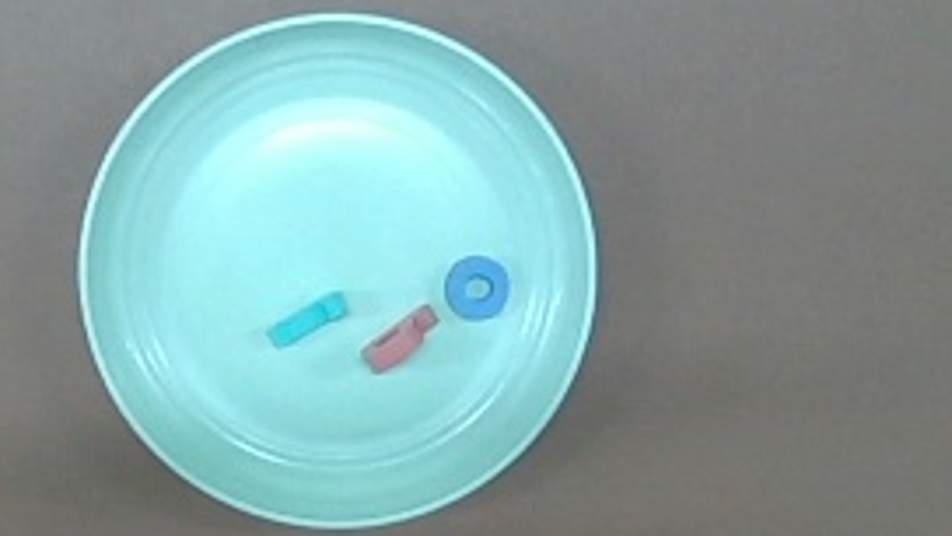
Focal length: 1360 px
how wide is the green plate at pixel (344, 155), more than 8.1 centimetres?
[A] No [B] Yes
[B] Yes
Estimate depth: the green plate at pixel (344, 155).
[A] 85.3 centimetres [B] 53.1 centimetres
[B] 53.1 centimetres
